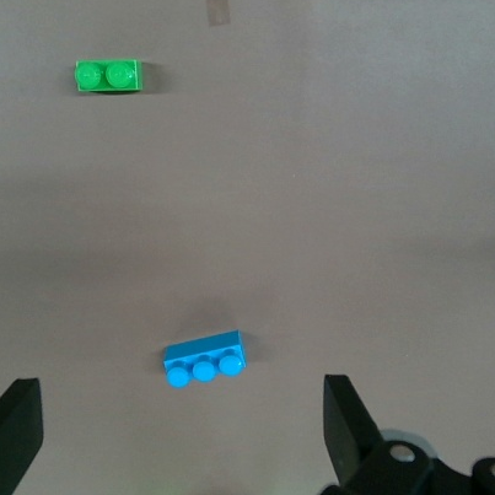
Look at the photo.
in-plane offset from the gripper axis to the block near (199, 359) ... 0.9 cm to the left and 15.4 cm down.
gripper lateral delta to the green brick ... 11.2 cm to the left.
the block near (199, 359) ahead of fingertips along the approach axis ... 38.7 cm.
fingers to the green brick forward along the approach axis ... 33.3 cm.
